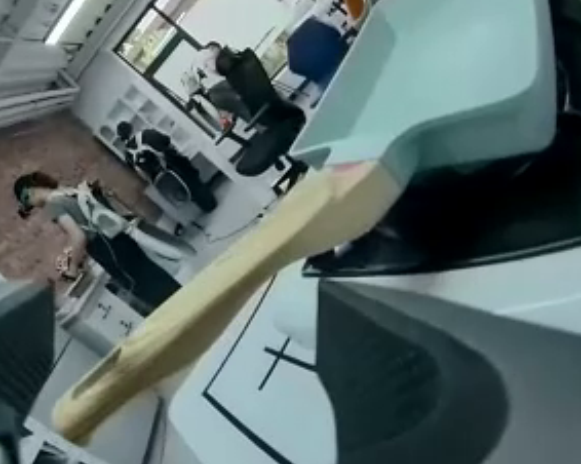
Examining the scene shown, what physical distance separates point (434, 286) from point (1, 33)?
3.260 m

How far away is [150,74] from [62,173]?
65.85 inches

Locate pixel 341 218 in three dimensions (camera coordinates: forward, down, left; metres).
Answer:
(0.131, -0.005, -0.020)

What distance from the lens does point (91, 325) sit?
165.0 centimetres

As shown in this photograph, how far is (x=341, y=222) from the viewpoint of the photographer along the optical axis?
132 mm

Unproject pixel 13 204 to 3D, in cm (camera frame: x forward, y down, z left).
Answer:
(201.2, -7.9, 234.1)

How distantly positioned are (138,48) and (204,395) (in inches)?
157.30

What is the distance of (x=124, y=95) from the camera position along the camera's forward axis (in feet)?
10.476

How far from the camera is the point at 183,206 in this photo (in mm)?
3544

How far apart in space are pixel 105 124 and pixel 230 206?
6.673 feet

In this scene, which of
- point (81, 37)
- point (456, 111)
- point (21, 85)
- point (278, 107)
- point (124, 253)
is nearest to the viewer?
point (456, 111)

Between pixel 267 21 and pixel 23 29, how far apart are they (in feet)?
9.164

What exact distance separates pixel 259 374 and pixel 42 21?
3.558m

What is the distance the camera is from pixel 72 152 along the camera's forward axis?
121.05 inches

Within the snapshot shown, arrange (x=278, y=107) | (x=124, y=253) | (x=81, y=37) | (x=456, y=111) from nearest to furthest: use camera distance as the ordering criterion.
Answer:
1. (x=456, y=111)
2. (x=124, y=253)
3. (x=278, y=107)
4. (x=81, y=37)

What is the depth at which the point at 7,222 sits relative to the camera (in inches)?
74.23

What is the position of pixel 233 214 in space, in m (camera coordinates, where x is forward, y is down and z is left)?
(3.046, -0.158, 0.546)

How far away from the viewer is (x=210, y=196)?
3.622 m

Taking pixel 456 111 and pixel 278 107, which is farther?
pixel 278 107

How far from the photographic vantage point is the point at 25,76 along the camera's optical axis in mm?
2348

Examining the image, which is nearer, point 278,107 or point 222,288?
point 222,288

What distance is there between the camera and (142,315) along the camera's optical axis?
81.49 inches

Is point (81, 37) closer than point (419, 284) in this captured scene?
No
